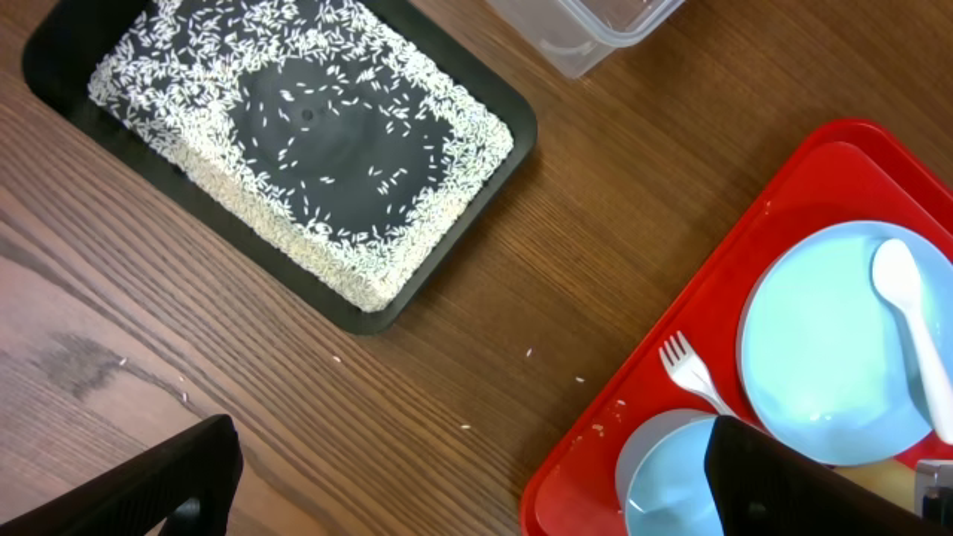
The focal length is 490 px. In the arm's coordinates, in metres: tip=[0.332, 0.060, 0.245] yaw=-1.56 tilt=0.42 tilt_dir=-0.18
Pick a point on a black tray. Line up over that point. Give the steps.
Black tray: at (448, 246)
Where the gripper would land: (445, 300)
Error right in the picture ≈ 0.001 m
Error up in the picture ≈ 0.039 m
Picture right, in the arm's axes = (cos(yaw), sin(yaw)) = (cos(-1.56), sin(-1.56)) = (0.011, -1.000)
Picture up, in the arm's axes = (-sin(yaw), cos(yaw)) = (1.000, 0.011)
Move = error right × picture right + error up × picture up = 0.001 × (0.011, -1.000) + 0.039 × (1.000, 0.011) = (0.039, -0.001) m
Target = tip + move = (0.332, 0.060) + (0.039, -0.001) = (0.371, 0.059) m
Length of the move = √(0.039² + (-0.001)²) = 0.039 m
Lined up already (within 0.02 m)? 0.039 ≥ 0.02, so no
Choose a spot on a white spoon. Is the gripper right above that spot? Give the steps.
White spoon: at (909, 304)
Where the gripper would land: (445, 300)
Error right in the picture ≈ 0.350 m
Error up in the picture ≈ -0.002 m
Picture right, in the arm's axes = (cos(yaw), sin(yaw)) = (cos(-1.56), sin(-1.56)) = (0.011, -1.000)
Picture up, in the arm's axes = (-sin(yaw), cos(yaw)) = (1.000, 0.011)
Move = error right × picture right + error up × picture up = 0.350 × (0.011, -1.000) + (-0.002) × (1.000, 0.011) = (0.002, -0.350) m
Target = tip + move = (0.332, 0.060) + (0.002, -0.350) = (0.334, -0.290) m
Length of the move = √(0.002² + (-0.350)²) = 0.350 m
Lined up (within 0.02 m)? 0.350 ≥ 0.02, so no
